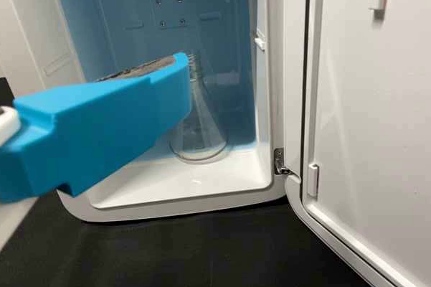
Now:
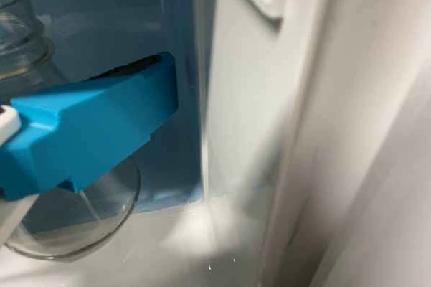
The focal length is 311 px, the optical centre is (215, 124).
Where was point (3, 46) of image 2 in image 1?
[193, 69]
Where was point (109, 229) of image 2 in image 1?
[216, 152]
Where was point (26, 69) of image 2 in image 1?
[197, 77]
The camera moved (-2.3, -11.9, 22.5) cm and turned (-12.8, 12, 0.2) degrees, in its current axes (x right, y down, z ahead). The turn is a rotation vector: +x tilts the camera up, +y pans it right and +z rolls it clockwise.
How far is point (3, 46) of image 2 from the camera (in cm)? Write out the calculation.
In image 1: (193, 69)
Lens distortion: small
Without the rotation = (193, 69) rotated by (12.8, -12, -0.2) degrees = (121, -11)
Disparity in x = 121 − 3 = 118 px
Pixels from centre = 121 − 215 = -94 px
Depth = (focal length × move right − pixels from centre × move ahead) ÷ disparity = (311 × (-2.3) − (-94) × 22.5) ÷ 118 = (-715.3 − (-2115)) ÷ 118 = 1399.7 ÷ 118 = 11.9 cm
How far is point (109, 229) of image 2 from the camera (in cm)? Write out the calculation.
In image 1: (216, 152)
Lens distortion: small
Without the rotation = (216, 152) rotated by (12.8, -12, -0.2) degrees = (149, 82)
Disparity in y = 82 − 229 = -147 px
Pixels from centre = 82 − 124 = -42 px
Depth = (focal length × move down − pixels from centre × move ahead) ÷ disparity = (311 × (-11.9) − (-42) × 22.5) ÷ (-147) = (-3700.9 − (-945)) ÷ (-147) = -2755.9 ÷ (-147) = 18.7 cm
